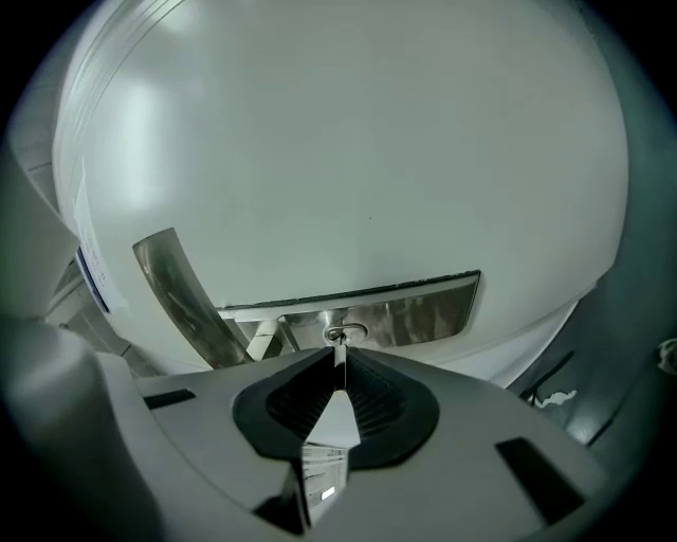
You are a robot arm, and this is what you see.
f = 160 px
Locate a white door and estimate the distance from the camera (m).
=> (348, 159), 0.088 m
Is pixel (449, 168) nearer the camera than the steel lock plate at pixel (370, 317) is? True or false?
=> True
